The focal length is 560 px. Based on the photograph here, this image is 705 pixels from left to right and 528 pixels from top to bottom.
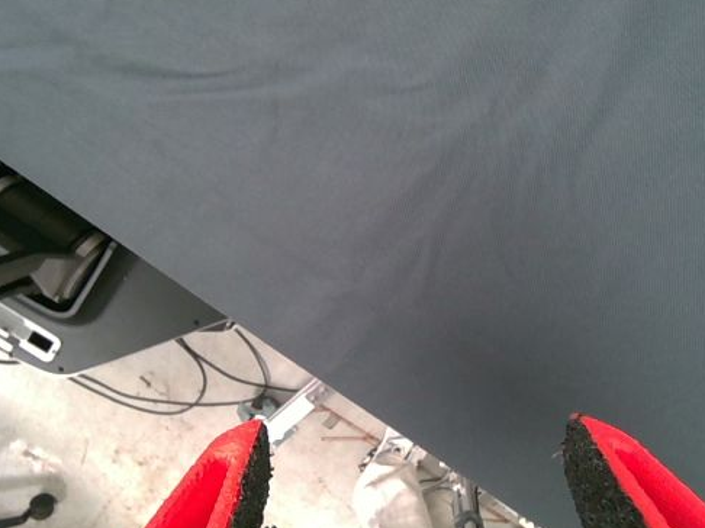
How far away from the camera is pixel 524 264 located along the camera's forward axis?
0.250 m

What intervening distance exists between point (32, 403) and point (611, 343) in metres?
1.589

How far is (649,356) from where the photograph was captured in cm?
26.0

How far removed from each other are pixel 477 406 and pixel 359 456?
1.218 meters

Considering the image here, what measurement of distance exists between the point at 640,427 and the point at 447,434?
98 mm

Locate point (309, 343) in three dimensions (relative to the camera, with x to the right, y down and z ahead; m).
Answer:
(-0.021, 0.039, 0.272)

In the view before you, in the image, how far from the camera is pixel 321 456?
1427 millimetres

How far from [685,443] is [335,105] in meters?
0.240

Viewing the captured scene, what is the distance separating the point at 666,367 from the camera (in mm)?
262

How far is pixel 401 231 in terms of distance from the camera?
25.0 centimetres

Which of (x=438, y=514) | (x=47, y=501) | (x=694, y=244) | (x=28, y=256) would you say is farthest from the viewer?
(x=47, y=501)

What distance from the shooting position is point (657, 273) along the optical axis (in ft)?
0.808

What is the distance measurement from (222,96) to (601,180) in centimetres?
16.1

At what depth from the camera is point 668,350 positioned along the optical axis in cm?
25.8

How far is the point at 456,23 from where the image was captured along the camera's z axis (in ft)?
0.716

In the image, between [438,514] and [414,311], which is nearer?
[414,311]

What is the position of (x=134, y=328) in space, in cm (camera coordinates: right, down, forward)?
(-36.6, 10.9, 94.2)

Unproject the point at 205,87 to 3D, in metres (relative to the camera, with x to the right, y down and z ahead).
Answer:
(-0.060, -0.071, 0.234)

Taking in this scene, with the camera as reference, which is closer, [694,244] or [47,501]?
[694,244]

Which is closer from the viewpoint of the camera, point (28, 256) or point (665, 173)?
point (665, 173)

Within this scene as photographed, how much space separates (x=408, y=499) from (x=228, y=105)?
1175 millimetres

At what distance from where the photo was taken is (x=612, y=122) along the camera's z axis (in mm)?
226

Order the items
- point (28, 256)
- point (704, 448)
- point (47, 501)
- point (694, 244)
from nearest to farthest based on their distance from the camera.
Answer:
point (694, 244) < point (704, 448) < point (28, 256) < point (47, 501)
